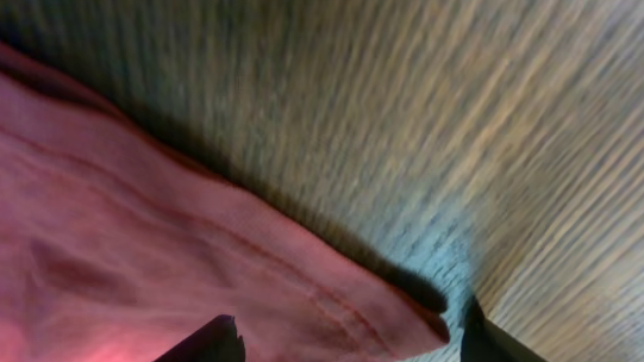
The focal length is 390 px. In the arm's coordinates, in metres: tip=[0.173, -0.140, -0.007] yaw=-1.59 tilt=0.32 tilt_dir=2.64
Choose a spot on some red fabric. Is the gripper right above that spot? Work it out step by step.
Red fabric: pixel (129, 248)
Where the gripper would land: (351, 330)
Error right in the image: about -0.053 m
Error up in the image: about 0.019 m
Image right, in the arm's axes = (cos(yaw), sin(yaw)) = (cos(-1.59), sin(-1.59)) = (-0.019, -1.000)
Image up, in the arm's axes = (-sin(yaw), cos(yaw)) = (1.000, -0.019)
Move = error right * image right + error up * image up = -0.053 * (-0.019, -1.000) + 0.019 * (1.000, -0.019) = (0.020, 0.053) m
New position = tip + move = (0.173, -0.140) + (0.020, 0.053) = (0.193, -0.087) m
Length of the move = sqrt(0.020^2 + 0.053^2) = 0.057 m
Lined up (within 0.02 m)? 0.057 >= 0.02, so no
